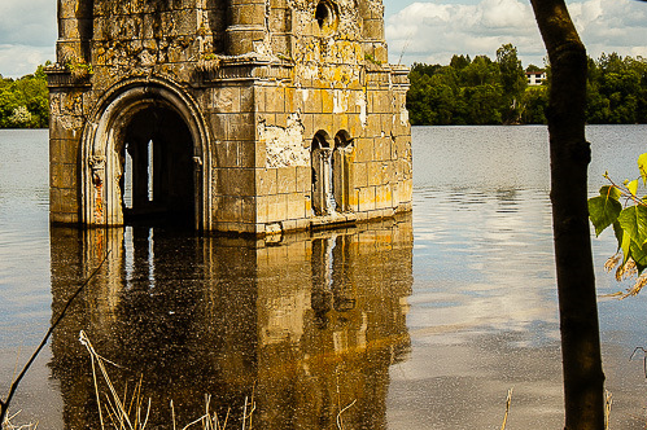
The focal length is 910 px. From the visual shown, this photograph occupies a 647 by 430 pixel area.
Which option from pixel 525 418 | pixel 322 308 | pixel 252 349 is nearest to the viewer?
pixel 525 418

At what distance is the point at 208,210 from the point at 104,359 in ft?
28.8

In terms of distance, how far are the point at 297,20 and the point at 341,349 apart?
391 inches

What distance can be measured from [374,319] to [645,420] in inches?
155

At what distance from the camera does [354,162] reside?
19833mm

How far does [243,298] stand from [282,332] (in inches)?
72.0

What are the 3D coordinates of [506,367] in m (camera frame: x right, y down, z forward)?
(1.74, 1.46, 9.10)

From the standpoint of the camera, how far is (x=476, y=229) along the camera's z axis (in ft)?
66.7

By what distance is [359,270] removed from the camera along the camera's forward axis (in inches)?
561

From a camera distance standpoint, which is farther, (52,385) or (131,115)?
(131,115)

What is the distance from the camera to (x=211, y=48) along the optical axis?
677 inches

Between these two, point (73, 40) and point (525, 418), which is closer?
point (525, 418)

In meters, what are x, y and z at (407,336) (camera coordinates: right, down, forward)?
(0.91, 1.33, 10.27)

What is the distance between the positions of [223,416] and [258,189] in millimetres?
9844

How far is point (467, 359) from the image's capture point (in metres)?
9.37

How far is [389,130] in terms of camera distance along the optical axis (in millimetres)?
20909

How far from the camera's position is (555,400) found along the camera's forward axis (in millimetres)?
8006

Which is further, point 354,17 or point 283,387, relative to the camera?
point 354,17

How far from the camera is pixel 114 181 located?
18.3 meters

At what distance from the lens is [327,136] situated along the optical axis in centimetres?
1908

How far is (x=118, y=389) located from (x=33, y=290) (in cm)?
521

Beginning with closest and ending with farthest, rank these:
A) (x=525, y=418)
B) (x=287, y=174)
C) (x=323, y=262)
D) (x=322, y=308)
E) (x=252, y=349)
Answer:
(x=525, y=418), (x=252, y=349), (x=322, y=308), (x=323, y=262), (x=287, y=174)

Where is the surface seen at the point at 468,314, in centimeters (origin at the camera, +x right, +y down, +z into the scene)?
(176, 121, 1154)
